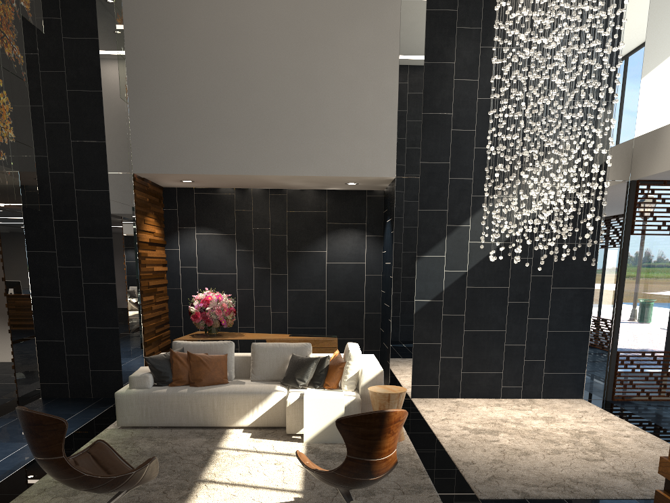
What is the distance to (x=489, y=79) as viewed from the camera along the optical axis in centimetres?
767

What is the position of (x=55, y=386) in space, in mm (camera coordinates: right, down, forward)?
(-3665, 1722, 7447)

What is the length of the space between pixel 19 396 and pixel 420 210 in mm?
5702

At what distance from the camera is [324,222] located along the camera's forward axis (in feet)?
29.1

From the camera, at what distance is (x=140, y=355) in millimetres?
7486

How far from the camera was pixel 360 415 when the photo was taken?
3226 millimetres

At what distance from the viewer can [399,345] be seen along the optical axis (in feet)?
24.8

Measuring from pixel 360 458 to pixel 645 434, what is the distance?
4168 mm

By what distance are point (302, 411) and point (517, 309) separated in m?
3.41

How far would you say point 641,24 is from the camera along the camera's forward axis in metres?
7.73

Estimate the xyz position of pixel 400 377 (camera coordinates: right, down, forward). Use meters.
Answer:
(0.87, 1.63, 7.57)

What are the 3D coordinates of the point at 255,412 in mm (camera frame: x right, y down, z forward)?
(-842, 1671, 5980)

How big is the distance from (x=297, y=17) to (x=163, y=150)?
2192mm

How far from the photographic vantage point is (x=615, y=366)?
7.57m

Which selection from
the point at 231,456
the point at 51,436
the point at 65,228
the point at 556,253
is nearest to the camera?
the point at 51,436

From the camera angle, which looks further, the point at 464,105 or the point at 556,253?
the point at 464,105

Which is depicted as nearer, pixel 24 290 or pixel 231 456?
pixel 231 456

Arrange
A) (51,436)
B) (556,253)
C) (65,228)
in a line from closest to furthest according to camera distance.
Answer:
(51,436) < (556,253) < (65,228)

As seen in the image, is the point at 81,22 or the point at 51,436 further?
the point at 81,22

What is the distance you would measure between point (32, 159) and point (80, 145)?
5.55 feet

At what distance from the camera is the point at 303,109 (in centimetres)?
760

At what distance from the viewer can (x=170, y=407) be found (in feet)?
19.6

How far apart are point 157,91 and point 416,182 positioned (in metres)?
3.28
